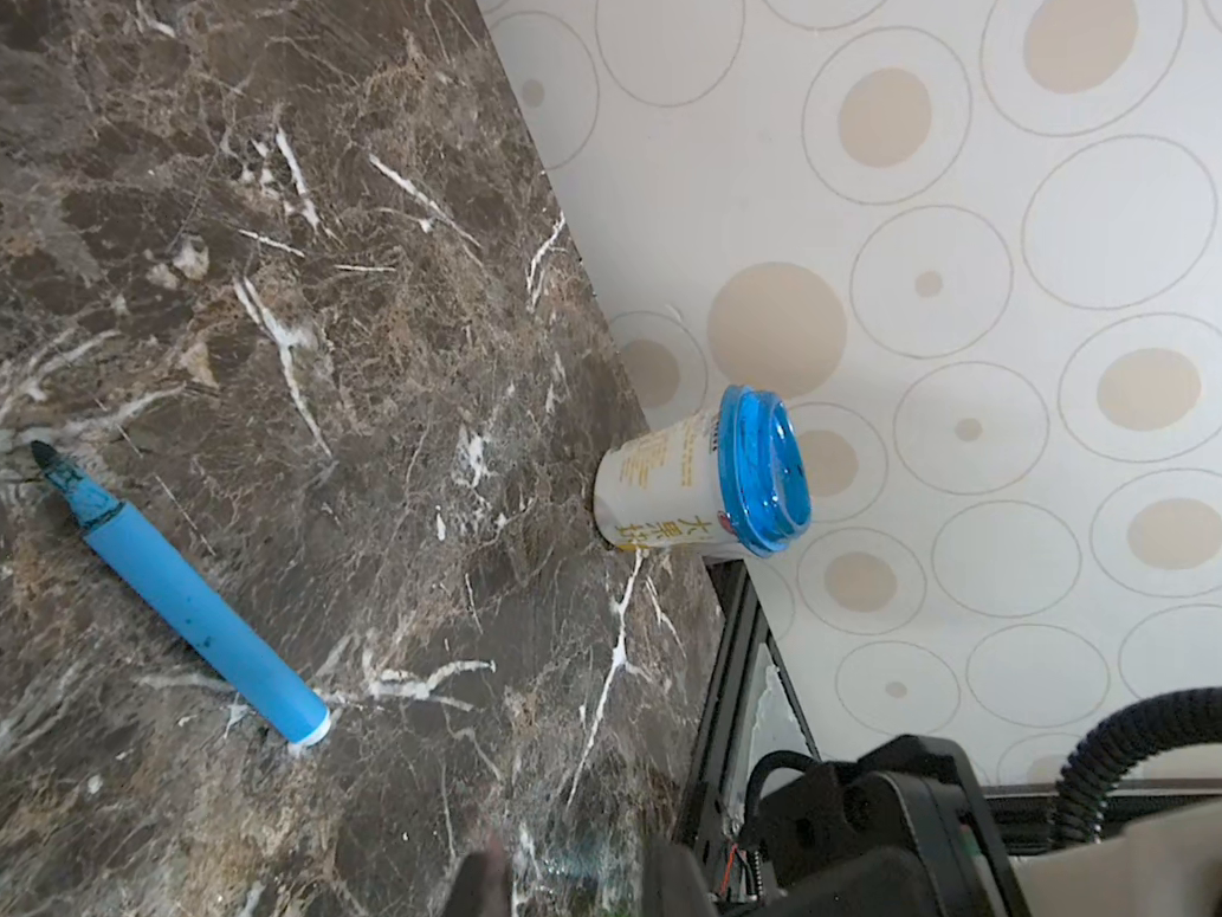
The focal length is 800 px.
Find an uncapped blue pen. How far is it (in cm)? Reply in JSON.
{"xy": [194, 605], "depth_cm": 23.6}
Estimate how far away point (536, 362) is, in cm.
46.8
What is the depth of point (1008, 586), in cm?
64.3
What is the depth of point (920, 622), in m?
0.685
